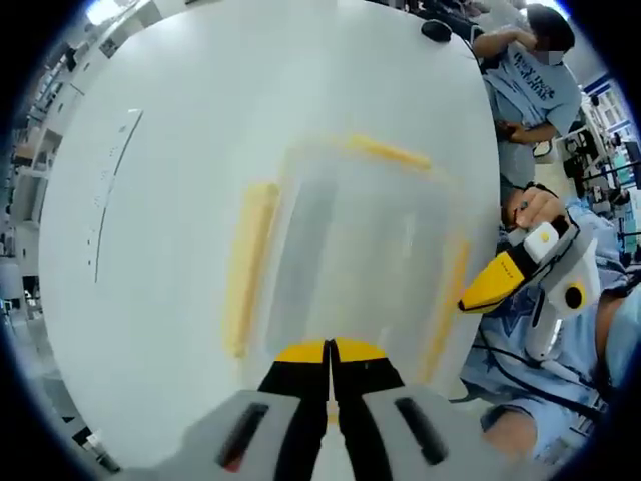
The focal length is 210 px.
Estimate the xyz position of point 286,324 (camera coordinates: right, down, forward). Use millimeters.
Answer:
(-41, 90, 209)

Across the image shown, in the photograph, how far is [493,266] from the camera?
0.411 feet

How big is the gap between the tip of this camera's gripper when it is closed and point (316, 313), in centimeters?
9.1

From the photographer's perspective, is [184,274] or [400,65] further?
[400,65]

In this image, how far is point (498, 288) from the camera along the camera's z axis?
11.5 centimetres

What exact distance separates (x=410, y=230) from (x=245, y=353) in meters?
0.23

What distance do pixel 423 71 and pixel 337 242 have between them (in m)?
0.32

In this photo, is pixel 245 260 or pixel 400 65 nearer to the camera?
pixel 245 260

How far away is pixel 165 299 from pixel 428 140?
1.286 ft

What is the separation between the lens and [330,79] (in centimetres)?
22.8

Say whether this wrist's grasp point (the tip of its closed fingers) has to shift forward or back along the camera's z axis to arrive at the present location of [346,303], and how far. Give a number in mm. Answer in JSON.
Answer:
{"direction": "forward", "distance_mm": 89}

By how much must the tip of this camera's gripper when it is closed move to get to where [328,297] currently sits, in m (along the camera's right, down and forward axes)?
(0.005, 0.009, 0.088)

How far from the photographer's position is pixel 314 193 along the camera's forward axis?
21.8cm

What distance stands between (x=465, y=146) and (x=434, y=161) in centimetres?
7.3

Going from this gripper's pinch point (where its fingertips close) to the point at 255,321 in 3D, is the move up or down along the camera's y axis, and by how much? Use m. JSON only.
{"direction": "down", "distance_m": 0.038}

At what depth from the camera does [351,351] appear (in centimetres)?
8.6

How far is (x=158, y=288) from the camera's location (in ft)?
0.67

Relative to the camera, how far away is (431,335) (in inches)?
8.48

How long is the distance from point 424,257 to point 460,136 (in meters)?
0.19

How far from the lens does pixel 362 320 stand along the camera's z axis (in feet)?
0.70

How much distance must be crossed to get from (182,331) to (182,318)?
0.02m

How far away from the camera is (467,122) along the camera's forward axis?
0.24 metres

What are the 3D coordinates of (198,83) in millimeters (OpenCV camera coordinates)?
(-200, -245, 219)

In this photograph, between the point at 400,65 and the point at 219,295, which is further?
the point at 400,65

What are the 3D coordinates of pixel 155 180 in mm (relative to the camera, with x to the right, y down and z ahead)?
(-230, -79, 209)
